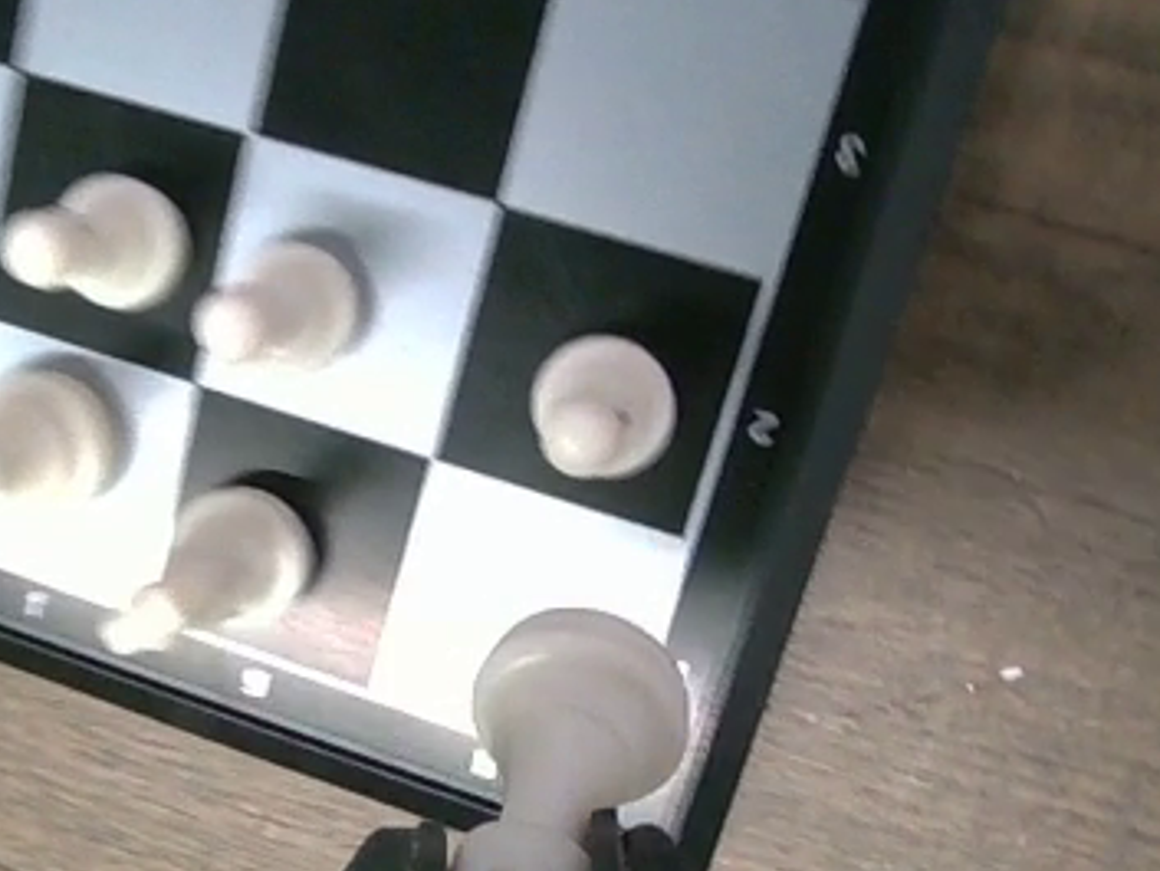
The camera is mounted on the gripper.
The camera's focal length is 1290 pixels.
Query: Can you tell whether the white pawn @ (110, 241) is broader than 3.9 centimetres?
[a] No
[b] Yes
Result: a
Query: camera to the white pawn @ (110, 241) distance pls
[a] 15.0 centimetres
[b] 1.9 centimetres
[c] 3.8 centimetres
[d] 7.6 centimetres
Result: a
